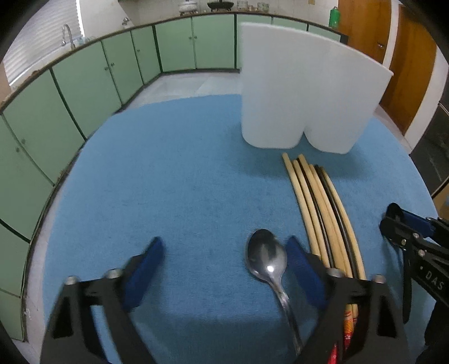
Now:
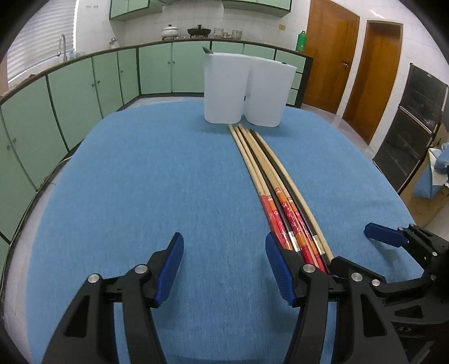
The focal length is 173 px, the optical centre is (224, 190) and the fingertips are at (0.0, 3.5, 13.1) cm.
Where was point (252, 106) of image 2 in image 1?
[319, 120]
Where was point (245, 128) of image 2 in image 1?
[309, 165]
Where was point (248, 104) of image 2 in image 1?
[314, 116]
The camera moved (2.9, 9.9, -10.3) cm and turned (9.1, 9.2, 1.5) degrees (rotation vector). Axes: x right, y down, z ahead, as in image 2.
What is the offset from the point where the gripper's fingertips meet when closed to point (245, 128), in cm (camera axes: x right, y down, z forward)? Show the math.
Same point in image 1: (309, 165)
Lens distortion: small
Without the rotation = (309, 165) rotated by (-9.1, -9.2, -1.5) degrees = (276, 192)
Parallax in y = 192 - 128 = 64 px
Pixels from centre = 192 - 190 = 2 px
Depth = (focal length · move down - pixels from centre · move ahead) / parallax = (173 · 9.9 - 2 · (-10.3)) / 64 = (1712.7 - (-20.6)) / 64 = 1733.3 / 64 = 27.1 cm
Right of the camera ≈ 3.6 cm
Down from the camera ≈ -10.1 cm
From the fingertips = (right, down, depth) - fingertips = (3.6, -10.1, 27.1) - (0.0, 3.5, 13.1) = (3.6, -13.6, 14.0) cm
Would the fingertips close on that exact spot? no
